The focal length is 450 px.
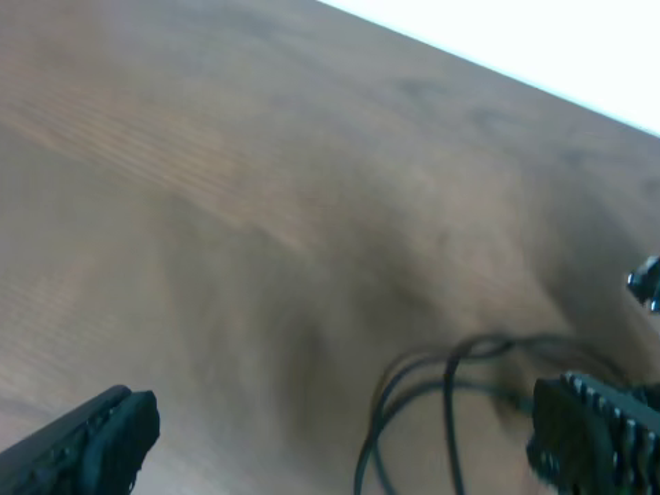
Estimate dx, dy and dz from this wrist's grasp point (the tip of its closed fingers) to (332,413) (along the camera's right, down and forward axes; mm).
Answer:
(0, 84, 222)

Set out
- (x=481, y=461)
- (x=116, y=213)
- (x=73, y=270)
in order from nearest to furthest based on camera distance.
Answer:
1. (x=481, y=461)
2. (x=73, y=270)
3. (x=116, y=213)

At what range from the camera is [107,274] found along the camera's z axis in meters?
0.344

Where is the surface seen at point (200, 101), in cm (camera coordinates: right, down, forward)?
(-12.9, -14.6, 44.8)

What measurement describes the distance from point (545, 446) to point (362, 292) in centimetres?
27.9

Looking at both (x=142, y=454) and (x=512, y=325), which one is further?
(x=512, y=325)

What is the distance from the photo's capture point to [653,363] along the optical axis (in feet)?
1.230

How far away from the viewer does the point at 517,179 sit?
0.460m

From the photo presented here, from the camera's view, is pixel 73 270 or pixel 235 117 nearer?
pixel 73 270

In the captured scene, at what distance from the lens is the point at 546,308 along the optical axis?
38.6 cm

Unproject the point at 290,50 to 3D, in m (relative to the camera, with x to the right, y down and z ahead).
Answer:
(-0.044, -0.224, 0.508)

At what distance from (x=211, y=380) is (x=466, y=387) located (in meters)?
0.191

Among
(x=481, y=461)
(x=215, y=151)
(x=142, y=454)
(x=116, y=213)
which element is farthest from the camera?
(x=215, y=151)

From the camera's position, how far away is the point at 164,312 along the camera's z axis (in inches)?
13.20

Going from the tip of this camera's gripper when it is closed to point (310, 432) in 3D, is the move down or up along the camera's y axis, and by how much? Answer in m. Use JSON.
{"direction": "down", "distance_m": 0.094}

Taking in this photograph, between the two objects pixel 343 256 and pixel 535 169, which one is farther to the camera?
pixel 535 169

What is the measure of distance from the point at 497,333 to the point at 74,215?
1.177 ft

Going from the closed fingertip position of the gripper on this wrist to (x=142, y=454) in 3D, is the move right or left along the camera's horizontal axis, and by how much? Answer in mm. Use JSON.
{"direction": "left", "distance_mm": 42}

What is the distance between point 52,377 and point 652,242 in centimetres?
54.5

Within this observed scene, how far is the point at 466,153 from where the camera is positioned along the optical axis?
468 mm

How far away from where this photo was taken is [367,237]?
396 mm

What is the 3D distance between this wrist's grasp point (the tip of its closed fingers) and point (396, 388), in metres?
0.252

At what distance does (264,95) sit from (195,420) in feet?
1.047

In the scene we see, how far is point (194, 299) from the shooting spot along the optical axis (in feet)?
1.129

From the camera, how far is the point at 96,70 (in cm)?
44.6

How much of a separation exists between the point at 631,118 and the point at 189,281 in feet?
1.797

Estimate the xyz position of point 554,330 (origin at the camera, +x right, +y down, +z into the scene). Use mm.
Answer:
(193, 71, 376)
